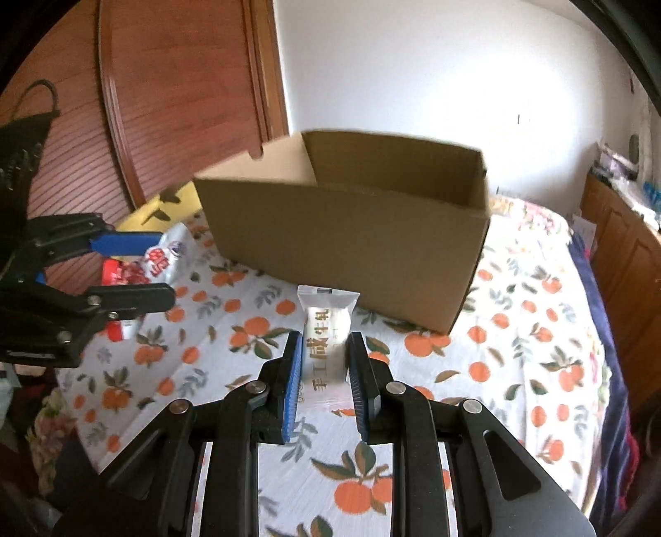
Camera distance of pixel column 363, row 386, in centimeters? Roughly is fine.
about 8 cm
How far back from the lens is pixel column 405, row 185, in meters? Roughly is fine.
about 0.36 m
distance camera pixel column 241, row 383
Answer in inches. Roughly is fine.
about 8 in
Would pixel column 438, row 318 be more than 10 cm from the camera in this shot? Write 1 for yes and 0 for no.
1
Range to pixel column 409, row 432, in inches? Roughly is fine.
about 2 in
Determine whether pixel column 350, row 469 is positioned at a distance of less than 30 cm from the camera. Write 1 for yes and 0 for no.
1
